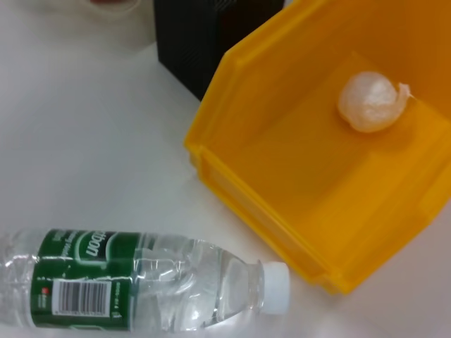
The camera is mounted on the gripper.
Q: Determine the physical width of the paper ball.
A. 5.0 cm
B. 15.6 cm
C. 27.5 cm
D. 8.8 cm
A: A
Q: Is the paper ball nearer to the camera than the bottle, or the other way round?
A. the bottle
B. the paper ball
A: A
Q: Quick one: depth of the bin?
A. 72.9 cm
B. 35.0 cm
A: B
